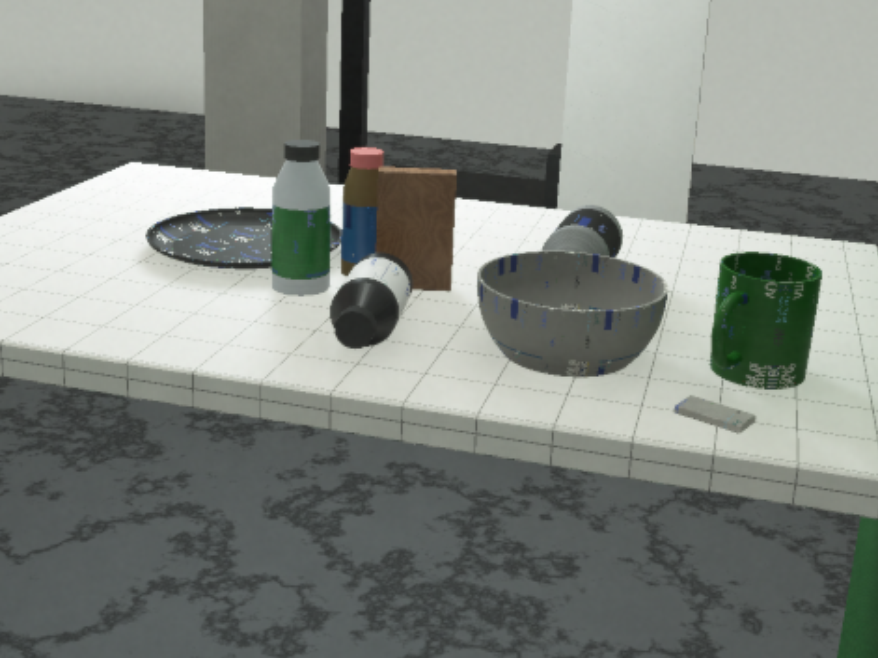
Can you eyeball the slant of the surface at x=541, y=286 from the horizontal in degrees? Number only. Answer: 73
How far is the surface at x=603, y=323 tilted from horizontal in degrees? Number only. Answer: 86
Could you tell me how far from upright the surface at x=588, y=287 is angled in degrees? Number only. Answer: 17
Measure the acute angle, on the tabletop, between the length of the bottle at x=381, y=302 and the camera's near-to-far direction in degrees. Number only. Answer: 7
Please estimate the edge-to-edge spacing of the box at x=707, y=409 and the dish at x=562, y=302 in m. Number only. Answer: 0.06
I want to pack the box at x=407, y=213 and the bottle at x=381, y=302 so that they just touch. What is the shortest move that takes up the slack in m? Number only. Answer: 0.06
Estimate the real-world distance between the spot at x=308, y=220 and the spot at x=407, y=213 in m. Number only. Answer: 0.09
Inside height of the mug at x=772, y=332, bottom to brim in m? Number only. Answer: 0.08
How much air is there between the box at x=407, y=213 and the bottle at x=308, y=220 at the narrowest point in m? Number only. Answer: 0.04
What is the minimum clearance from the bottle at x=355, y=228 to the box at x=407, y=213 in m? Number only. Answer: 0.01
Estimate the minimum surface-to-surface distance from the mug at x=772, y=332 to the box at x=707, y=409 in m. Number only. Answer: 0.03
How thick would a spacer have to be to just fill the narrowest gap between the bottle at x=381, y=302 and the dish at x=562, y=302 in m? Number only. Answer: 0.06
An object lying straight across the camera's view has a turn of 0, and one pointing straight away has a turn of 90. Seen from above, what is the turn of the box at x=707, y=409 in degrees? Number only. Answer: 38
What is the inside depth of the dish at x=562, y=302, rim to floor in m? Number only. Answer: 0.06
